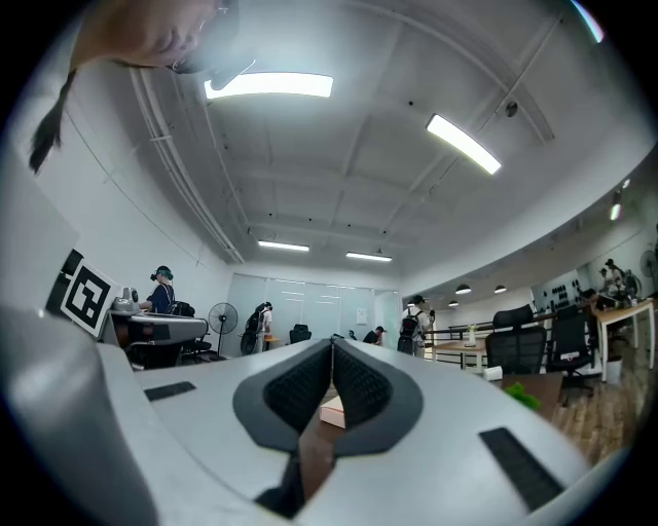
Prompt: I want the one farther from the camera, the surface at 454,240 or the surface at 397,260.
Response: Looking at the surface at 454,240 and the surface at 397,260, the one further back is the surface at 397,260.

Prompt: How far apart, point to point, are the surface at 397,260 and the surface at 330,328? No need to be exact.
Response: The 3D distance between the surface at 397,260 and the surface at 330,328 comes to 11ft.

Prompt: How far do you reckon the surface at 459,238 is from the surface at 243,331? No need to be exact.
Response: The distance separating the surface at 459,238 and the surface at 243,331 is roughly 19ft.

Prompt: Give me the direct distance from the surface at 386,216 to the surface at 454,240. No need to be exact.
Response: The surface at 454,240 lies at a distance from the surface at 386,216 of about 6ft.

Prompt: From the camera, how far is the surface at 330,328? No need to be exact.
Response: The camera depth at the surface at 330,328 is 14ft.

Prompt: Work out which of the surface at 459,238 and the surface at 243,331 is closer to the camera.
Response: In the comparison between the surface at 459,238 and the surface at 243,331, the closer to the camera is the surface at 459,238.

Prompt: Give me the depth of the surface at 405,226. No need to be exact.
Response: In camera coordinates, the surface at 405,226 has a depth of 13ft.

